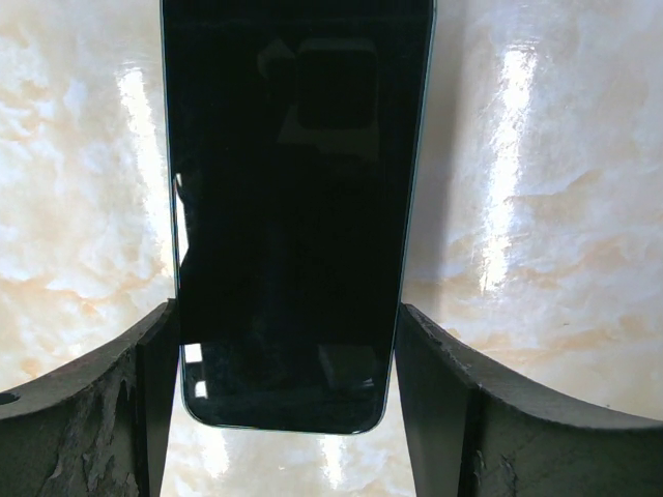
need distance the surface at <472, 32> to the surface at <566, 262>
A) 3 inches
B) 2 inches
A

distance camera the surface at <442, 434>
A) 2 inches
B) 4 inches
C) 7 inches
B

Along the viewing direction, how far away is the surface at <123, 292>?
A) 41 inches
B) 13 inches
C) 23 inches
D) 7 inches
D

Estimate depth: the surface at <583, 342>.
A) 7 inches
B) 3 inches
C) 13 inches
A

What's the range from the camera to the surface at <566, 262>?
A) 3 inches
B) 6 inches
B

